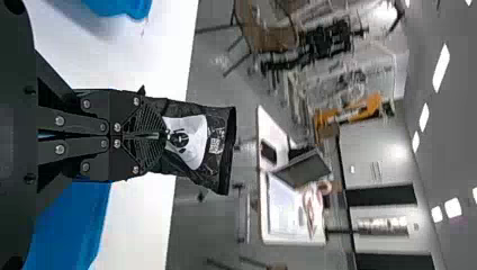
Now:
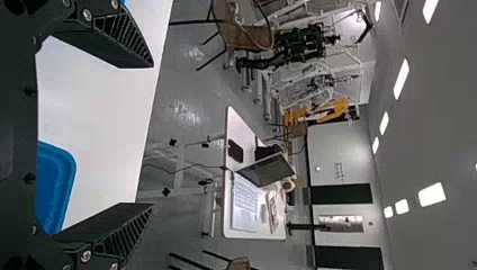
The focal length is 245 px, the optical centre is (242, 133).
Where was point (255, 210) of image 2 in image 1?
[293, 214]
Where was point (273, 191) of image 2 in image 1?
[310, 194]
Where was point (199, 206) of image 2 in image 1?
[234, 211]
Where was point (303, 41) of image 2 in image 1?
[328, 37]
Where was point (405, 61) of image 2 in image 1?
[444, 48]
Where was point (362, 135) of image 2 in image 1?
[400, 132]
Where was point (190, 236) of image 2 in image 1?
[226, 243]
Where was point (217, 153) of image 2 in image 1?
[249, 156]
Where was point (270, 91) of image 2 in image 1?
[297, 92]
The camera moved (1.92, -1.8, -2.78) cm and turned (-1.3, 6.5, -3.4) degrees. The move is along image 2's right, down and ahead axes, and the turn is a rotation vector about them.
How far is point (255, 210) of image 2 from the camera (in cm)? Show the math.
Same point in image 1: (293, 214)
Lens distortion: small
Without the rotation = (293, 214) rotated by (1.3, -6.5, 3.4) degrees = (260, 209)
Parallax in x = 260 − 255 = 5 px, too small to triangulate
Depth by eye ≈ 131.6 cm
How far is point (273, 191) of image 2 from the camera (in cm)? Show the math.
Same point in image 1: (310, 194)
Lens distortion: small
Without the rotation = (310, 194) rotated by (1.3, -6.5, 3.4) degrees = (277, 190)
Parallax in x = 277 − 273 = 4 px, too small to triangulate
Depth by eye ≈ 171.5 cm
